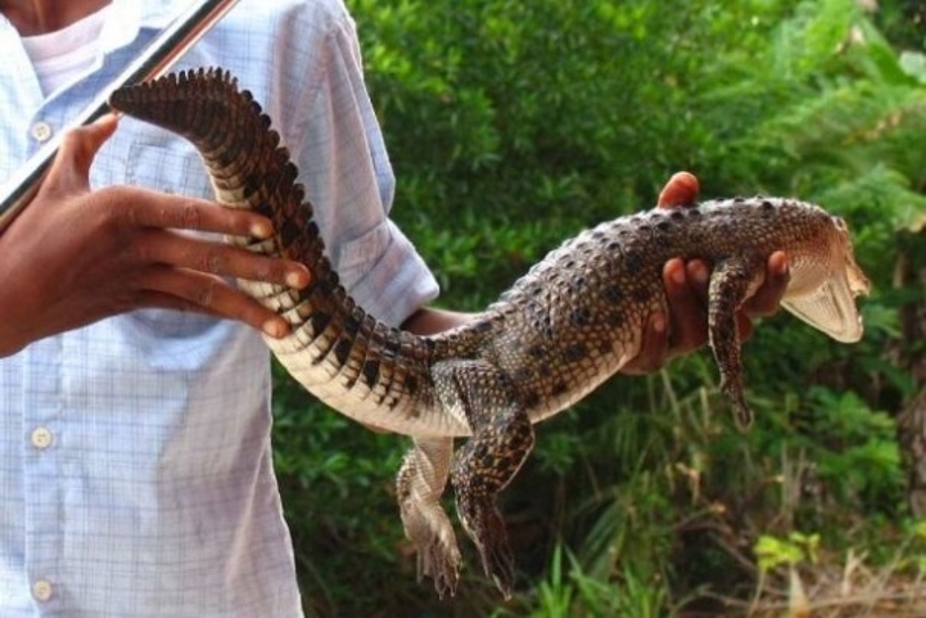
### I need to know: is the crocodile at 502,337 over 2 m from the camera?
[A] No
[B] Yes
[A] No

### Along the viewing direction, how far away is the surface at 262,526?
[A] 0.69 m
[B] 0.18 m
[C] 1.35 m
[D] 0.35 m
[C] 1.35 m

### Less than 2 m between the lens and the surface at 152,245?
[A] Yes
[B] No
[A] Yes

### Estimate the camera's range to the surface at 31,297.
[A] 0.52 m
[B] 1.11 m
[B] 1.11 m

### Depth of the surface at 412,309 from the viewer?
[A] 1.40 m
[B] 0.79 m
[A] 1.40 m

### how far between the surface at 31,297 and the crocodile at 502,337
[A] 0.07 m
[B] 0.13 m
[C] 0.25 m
[C] 0.25 m

